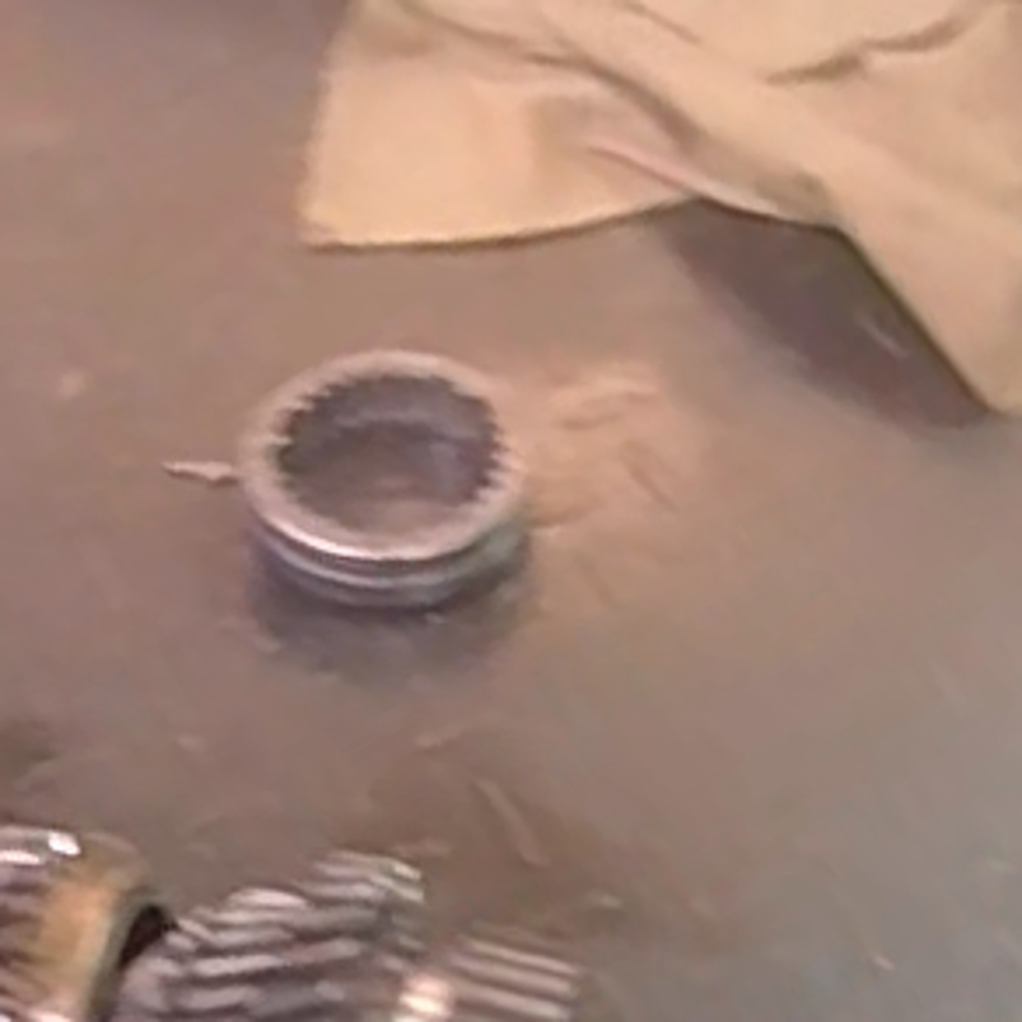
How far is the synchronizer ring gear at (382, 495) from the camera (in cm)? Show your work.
Endpoints: (235, 474), (528, 474)
Physical size ≈ 7.2 cm
Size in the image = 528 − 235 = 293 px
Focal length ≈ 1960 px
Distance from the camera = focal length × physical size / size in the image = 1960 × 7.2 / 293 = 48.2 cm
